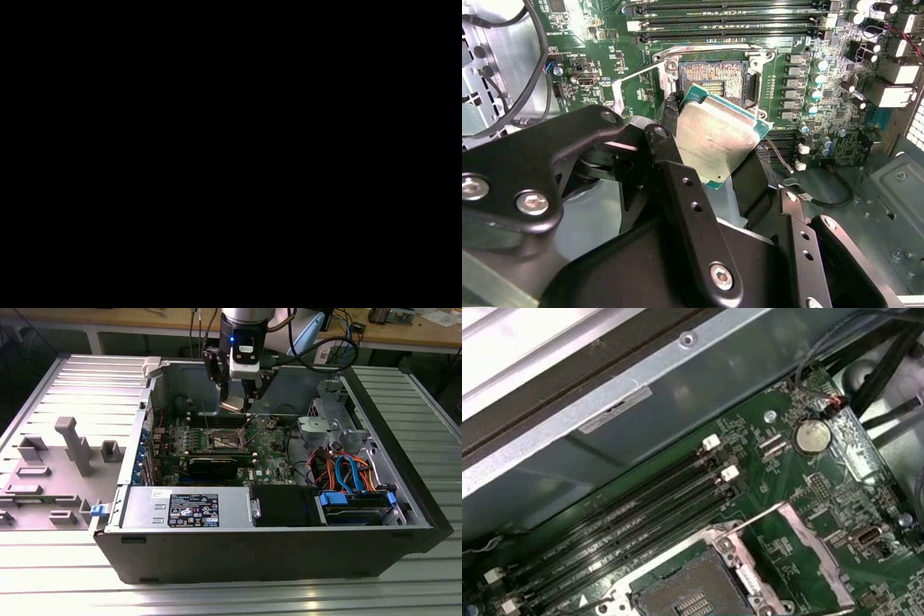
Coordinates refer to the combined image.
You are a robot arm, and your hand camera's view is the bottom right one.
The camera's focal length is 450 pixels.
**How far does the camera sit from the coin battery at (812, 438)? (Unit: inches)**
10.5 inches

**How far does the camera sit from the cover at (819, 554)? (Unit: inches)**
10.3 inches

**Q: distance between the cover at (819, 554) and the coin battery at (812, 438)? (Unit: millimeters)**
68 millimeters

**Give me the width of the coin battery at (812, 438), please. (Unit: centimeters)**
2.1 centimeters

